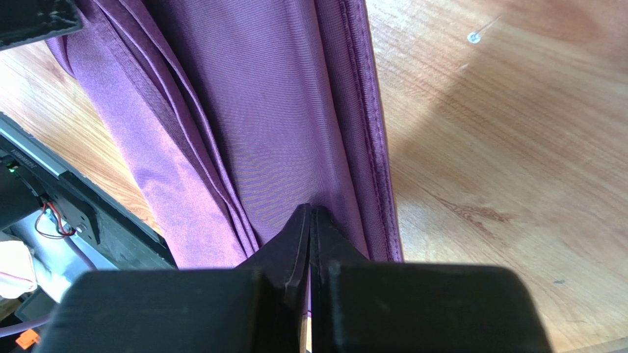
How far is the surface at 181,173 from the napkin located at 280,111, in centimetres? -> 8.5 centimetres
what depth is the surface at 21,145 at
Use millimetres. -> 337 millimetres
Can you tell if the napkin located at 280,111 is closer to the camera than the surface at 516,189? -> no
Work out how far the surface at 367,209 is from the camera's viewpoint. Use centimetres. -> 12.9 centimetres
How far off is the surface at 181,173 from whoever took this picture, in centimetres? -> 18.0 centimetres
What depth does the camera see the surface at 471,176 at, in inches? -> 4.2 inches
